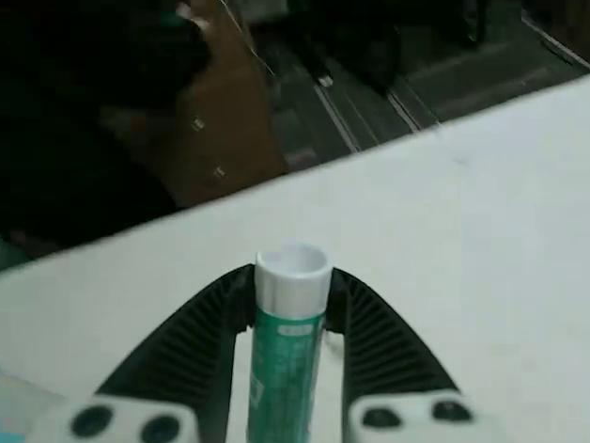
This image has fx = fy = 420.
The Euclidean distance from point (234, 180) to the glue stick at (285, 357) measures 1.23 metres.
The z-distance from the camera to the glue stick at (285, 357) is 0.13 metres.
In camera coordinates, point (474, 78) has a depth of 1.81 metres.
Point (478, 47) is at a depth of 1.94 metres.
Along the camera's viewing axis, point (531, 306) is 0.34 metres out.
